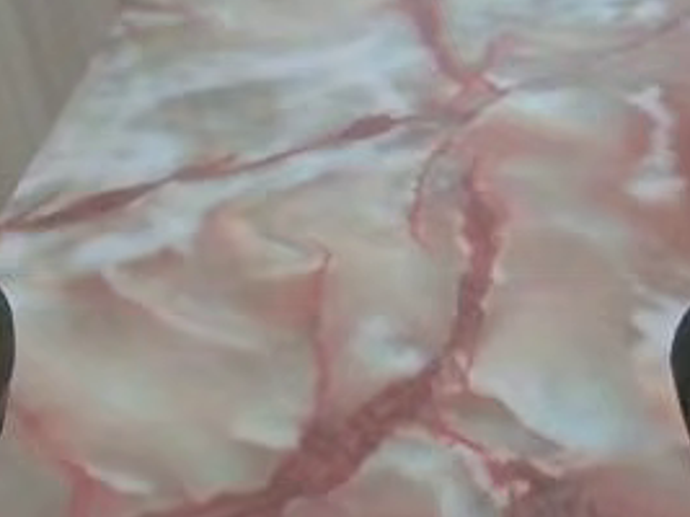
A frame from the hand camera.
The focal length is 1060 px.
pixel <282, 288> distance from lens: 27.0 centimetres
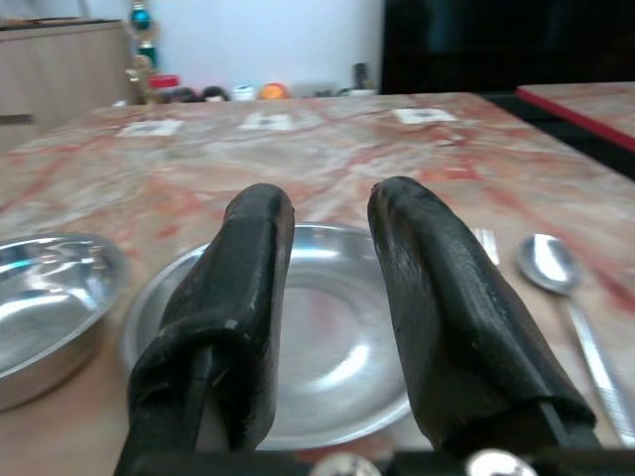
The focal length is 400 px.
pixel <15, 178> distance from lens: 54.3 centimetres
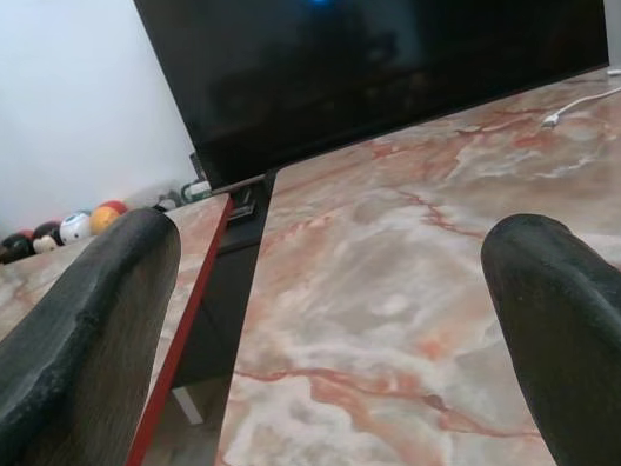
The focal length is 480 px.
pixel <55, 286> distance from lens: 7.2 centimetres
